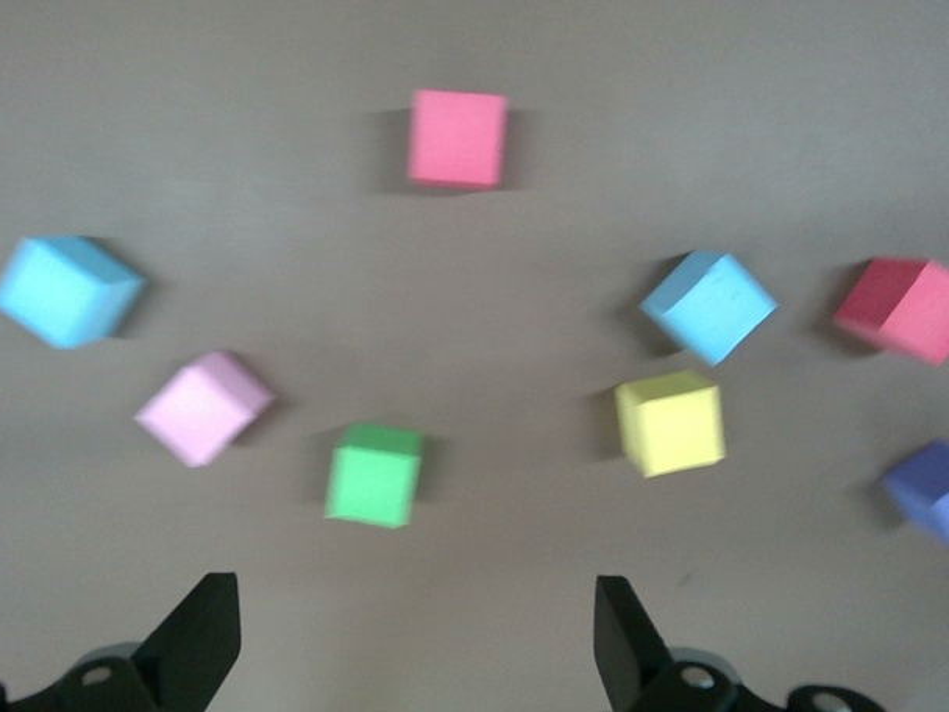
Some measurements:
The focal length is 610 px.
Seen from the camera, to align the gripper with the yellow cube at 670,412, should I move the yellow cube at 670,412 left or right? left
A curtain drawn sideways across the camera's view hides the yellow cube at 670,412 sooner than the red cube at 458,128. Was it drawn from the right or left? right
If the items were numbered upward starting from the bottom of the picture, which of the red cube at 458,128 or the yellow cube at 670,412 gets the larger number? the red cube
